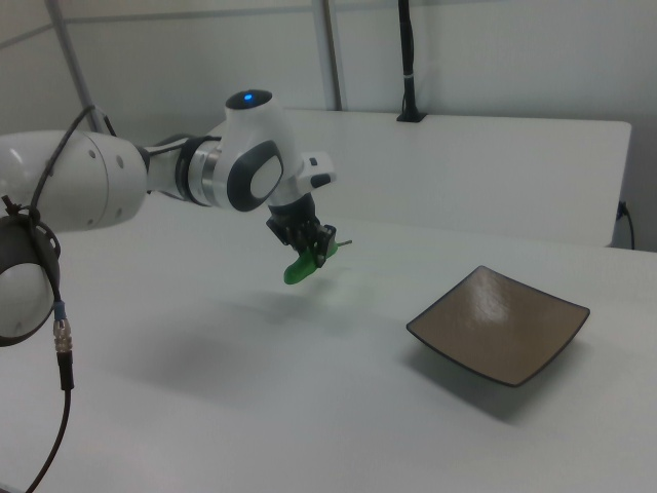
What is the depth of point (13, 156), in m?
0.58
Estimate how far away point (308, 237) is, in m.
1.07
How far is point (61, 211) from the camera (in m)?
0.62
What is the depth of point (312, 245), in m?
1.08
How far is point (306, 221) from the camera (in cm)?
102.6
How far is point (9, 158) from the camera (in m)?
0.58
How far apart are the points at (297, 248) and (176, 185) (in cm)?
28.2
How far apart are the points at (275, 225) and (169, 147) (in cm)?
26.8
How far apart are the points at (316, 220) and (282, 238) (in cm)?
9.6
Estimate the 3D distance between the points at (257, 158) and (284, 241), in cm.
27.9
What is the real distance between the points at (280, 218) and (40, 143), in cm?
45.7
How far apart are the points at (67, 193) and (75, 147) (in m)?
0.05
